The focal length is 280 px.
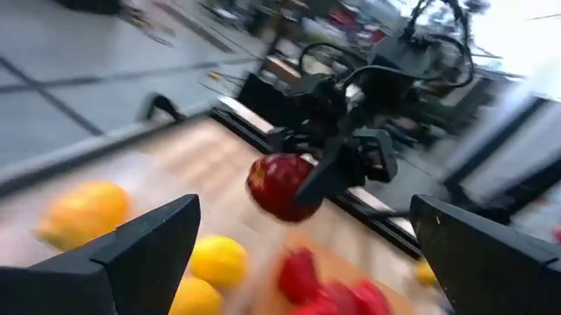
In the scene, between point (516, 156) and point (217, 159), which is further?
point (516, 156)

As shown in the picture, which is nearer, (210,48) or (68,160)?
(68,160)

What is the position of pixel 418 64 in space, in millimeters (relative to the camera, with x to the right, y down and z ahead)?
(147, -103, 304)

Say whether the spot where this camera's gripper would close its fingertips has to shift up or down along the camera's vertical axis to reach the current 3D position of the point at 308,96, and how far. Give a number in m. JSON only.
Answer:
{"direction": "up", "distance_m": 0.089}

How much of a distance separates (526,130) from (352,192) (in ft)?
12.275

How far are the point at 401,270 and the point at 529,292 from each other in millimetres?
687

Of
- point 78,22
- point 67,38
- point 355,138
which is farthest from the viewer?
point 78,22

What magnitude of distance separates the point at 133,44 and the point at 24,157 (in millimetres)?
2022

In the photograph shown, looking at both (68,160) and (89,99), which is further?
(89,99)

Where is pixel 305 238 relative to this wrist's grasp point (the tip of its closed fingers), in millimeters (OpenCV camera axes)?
(37, 142, 471)

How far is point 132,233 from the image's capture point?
0.073 metres

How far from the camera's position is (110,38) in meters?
2.779

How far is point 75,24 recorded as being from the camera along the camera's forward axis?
104.75 inches

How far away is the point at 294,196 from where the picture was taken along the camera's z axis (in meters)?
0.272

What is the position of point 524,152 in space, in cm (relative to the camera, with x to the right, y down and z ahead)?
(276.7, -8.2, 320.5)

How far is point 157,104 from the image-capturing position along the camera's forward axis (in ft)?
2.093

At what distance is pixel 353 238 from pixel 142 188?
0.470 metres

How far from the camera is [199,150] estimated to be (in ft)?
2.066

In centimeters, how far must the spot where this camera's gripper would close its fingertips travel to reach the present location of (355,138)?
18.8

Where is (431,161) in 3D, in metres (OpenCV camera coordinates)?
(2.229, 0.024, 4.214)

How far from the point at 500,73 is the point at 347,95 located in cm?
491.1

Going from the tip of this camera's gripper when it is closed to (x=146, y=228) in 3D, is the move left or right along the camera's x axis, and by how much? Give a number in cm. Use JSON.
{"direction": "left", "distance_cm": 4.6}

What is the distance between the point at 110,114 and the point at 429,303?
2.072 metres

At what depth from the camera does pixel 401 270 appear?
26.35 inches

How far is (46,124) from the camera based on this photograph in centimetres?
156.2

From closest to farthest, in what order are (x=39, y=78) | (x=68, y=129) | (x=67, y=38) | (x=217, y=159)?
(x=217, y=159) < (x=68, y=129) < (x=39, y=78) < (x=67, y=38)

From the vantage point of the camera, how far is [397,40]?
1.045ft
